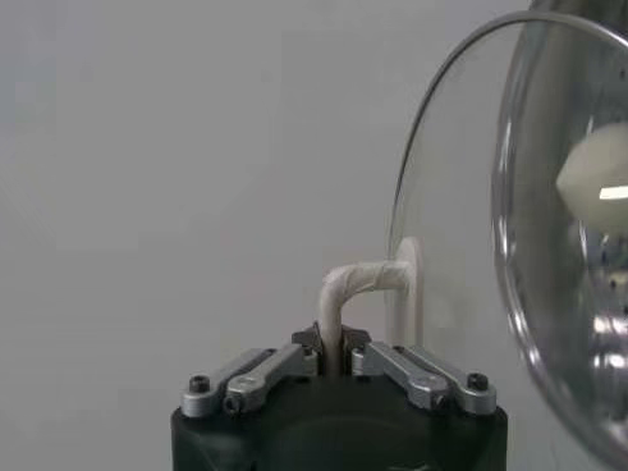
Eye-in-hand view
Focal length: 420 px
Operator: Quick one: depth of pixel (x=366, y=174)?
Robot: It's about 50 centimetres away.
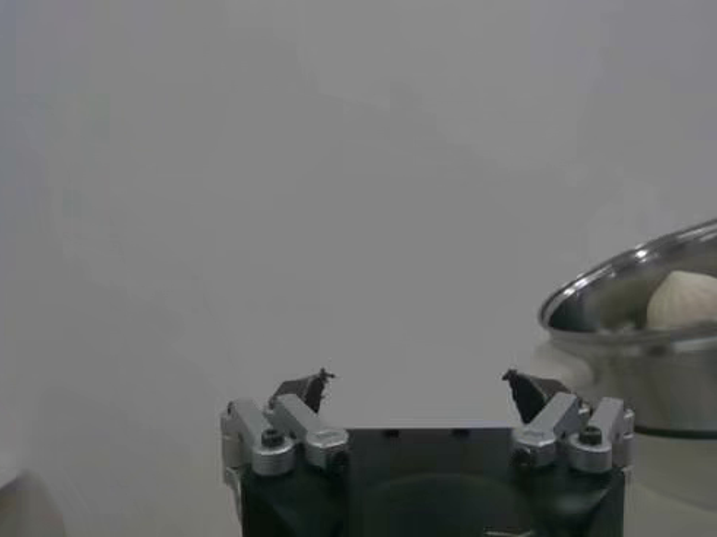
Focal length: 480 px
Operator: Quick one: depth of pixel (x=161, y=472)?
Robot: It's about 70 centimetres away.
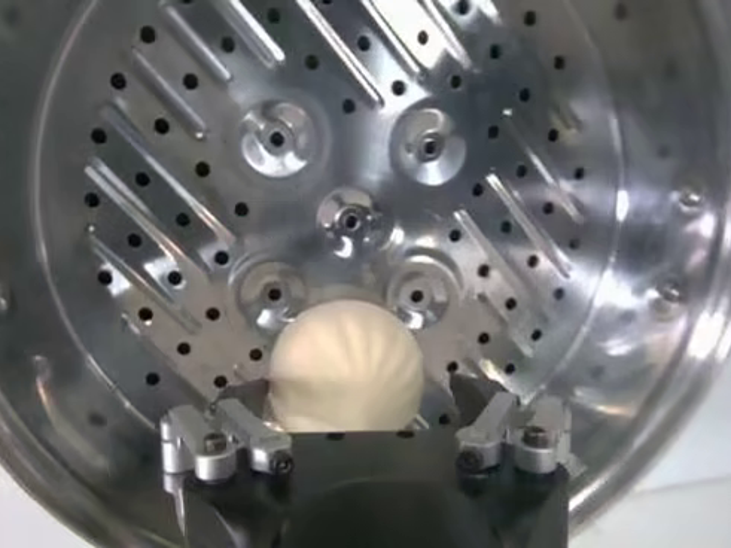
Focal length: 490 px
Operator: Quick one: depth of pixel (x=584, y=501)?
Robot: It's about 24 centimetres away.
